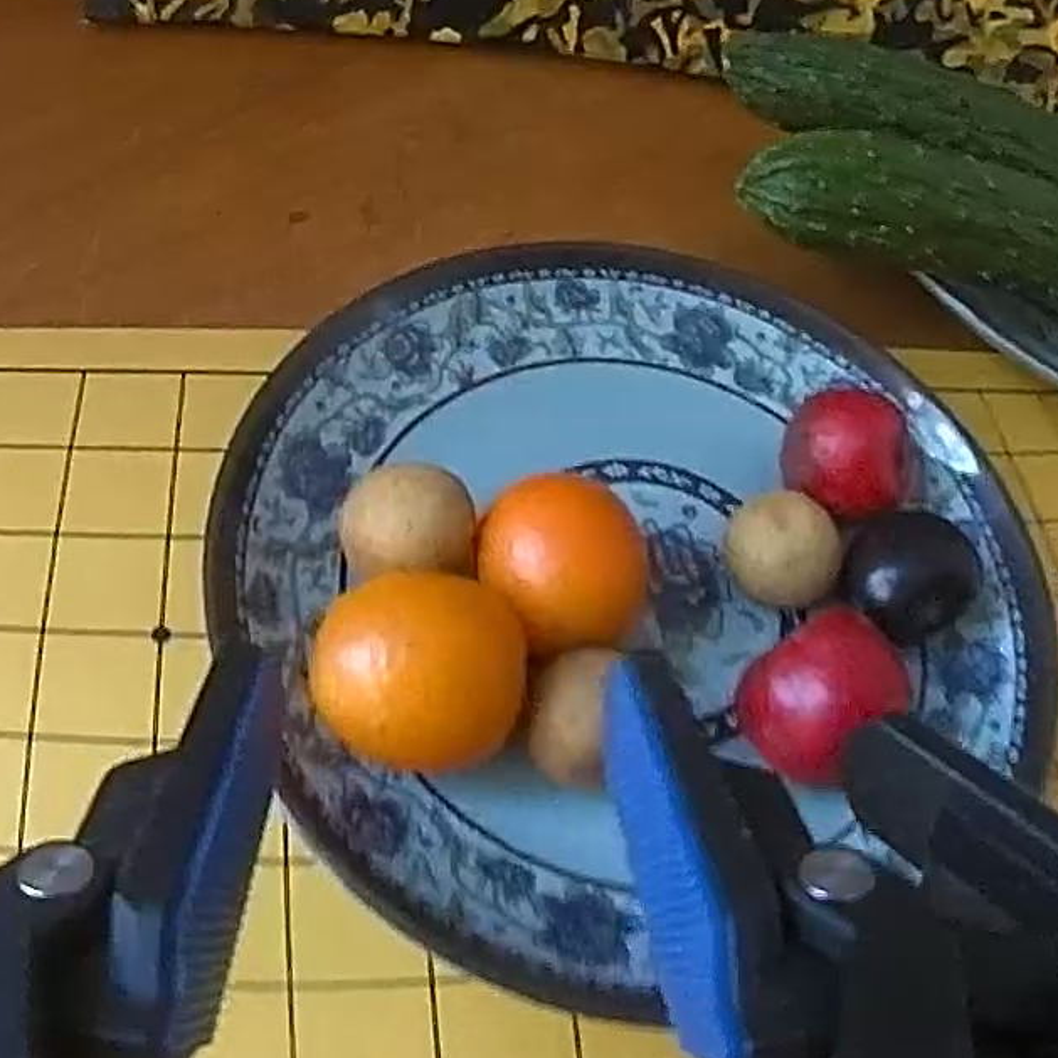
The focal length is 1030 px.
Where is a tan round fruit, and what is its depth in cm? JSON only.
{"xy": [409, 520], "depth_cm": 17.5}
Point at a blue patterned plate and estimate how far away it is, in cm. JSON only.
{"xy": [730, 338], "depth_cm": 24.2}
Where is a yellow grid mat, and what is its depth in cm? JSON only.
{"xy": [9, 539], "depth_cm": 19.6}
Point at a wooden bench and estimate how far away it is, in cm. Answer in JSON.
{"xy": [76, 170], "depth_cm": 28.2}
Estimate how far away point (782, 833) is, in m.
0.085
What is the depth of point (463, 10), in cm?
33.3
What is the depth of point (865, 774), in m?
0.122
